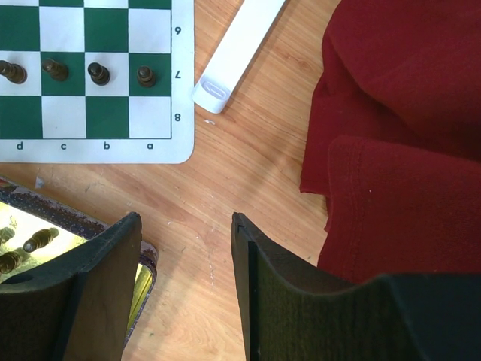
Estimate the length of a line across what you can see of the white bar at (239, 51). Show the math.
True span ≈ 2.8 cm
Edges: (221, 41), (251, 58)
Span in pixels = √((251 − 221)² + (58 − 41)²) = 34 px
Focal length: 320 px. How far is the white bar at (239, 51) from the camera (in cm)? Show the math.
Depth = focal length × true span ÷ span in pixels = 320 × 2.8 ÷ 34 = 26.4 cm
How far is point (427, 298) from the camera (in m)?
0.032
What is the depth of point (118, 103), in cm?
28.0
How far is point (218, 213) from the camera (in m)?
0.297
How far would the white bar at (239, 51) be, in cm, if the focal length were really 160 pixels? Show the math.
Depth = focal length × true span ÷ span in pixels = 160 × 2.8 ÷ 34 = 13.2 cm
